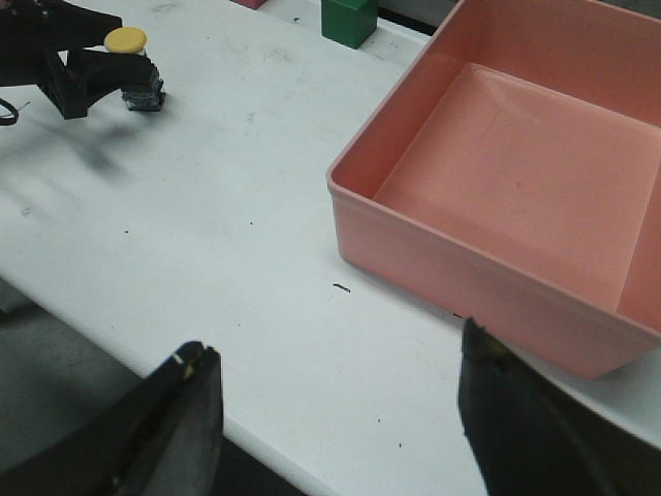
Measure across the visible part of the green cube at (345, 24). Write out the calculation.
True size: about 6.2 cm
Endpoints: (322, 24), (376, 24)
Size in the image = 376 - 322 = 54 px
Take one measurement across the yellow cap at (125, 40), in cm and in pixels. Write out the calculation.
True size: about 3.8 cm
Endpoints: (104, 40), (147, 40)
Size in the image = 147 - 104 = 43 px
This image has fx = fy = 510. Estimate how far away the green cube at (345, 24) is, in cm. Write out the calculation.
Distance from the camera = focal length * true size / size in the image = 510 * 6.2 / 54 = 58.6 cm
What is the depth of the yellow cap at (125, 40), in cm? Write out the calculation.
Distance from the camera = focal length * true size / size in the image = 510 * 3.8 / 43 = 45.1 cm
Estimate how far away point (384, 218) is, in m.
0.341
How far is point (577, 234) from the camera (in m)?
0.445
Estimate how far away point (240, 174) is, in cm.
48.3
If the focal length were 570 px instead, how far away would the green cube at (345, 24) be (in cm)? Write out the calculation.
Distance from the camera = focal length * true size / size in the image = 570 * 6.2 / 54 = 65.4 cm
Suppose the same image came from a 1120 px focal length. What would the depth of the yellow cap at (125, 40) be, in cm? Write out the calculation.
Distance from the camera = focal length * true size / size in the image = 1120 * 3.8 / 43 = 99.0 cm
